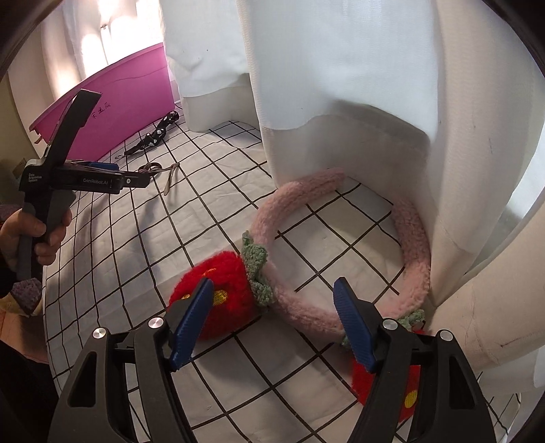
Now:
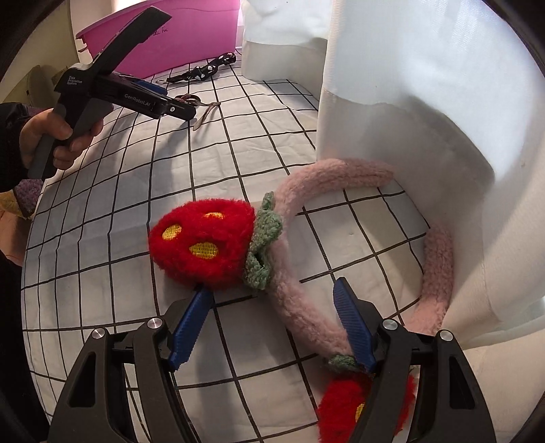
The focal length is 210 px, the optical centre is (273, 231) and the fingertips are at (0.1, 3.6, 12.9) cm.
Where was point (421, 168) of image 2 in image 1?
[366, 158]
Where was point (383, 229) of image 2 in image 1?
[351, 222]
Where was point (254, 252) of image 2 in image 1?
[253, 278]
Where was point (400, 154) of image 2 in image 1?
[345, 154]
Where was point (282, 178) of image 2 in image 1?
[253, 213]
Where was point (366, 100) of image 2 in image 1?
[298, 123]
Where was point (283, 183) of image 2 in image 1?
[255, 219]
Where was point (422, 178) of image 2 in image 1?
[370, 166]
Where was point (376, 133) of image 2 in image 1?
[317, 145]
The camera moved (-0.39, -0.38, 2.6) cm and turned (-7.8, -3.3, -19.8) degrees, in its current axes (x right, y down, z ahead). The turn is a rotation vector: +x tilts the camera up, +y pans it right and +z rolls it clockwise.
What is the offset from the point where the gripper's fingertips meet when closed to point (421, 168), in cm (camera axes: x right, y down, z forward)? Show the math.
In image 1: (366, 158)
Lens distortion: too large to triangulate
Depth ≈ 14.8 cm
Right of the camera ≈ 13.3 cm
Down from the camera ≈ -5.7 cm
Offset = (right, down, depth) - fingertips = (13.3, -5.7, 14.8) - (0.1, 3.6, 12.9) = (13.2, -9.3, 1.9) cm
Between the fingers? no
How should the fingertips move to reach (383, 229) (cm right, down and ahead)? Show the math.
In image 1: (351, 222)
Lens distortion: too large to triangulate
Depth ≈ 15.3 cm
Right of the camera ≈ 8.9 cm
Down from the camera ≈ -0.2 cm
Offset = (right, down, depth) - fingertips = (8.9, -0.2, 15.3) - (0.1, 3.6, 12.9) = (8.8, -3.8, 2.4) cm
Between the fingers? no
